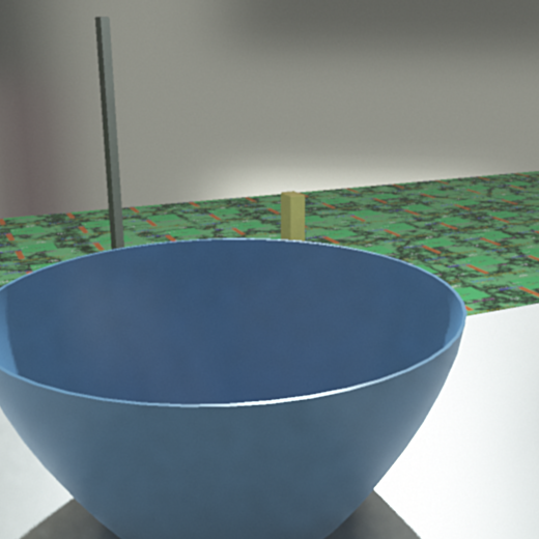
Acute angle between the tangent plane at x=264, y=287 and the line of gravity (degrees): 21°
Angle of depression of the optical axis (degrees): 17°
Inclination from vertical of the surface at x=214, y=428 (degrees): 9°
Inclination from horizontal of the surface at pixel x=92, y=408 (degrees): 81°
